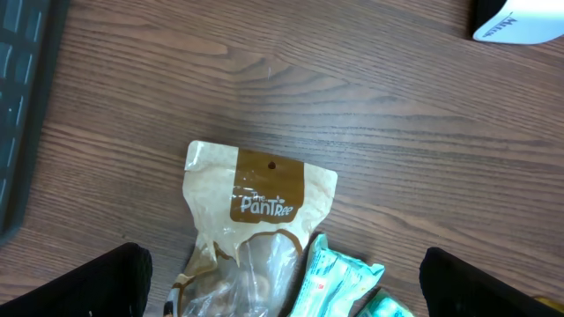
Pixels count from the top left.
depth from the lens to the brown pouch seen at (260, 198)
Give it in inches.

Somewhere near 10.0 in.

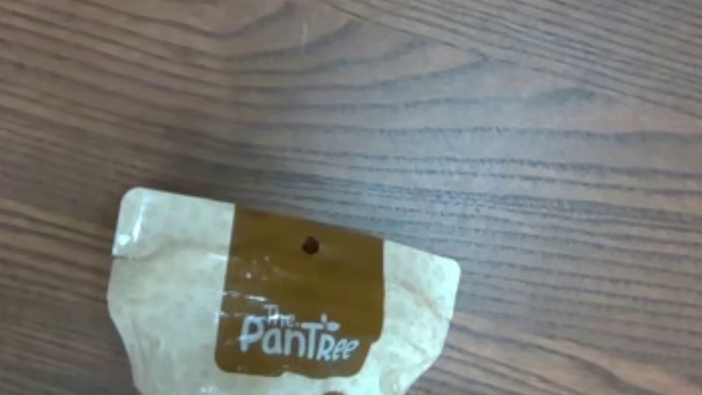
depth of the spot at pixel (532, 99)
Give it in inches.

Somewhere near 12.2 in.

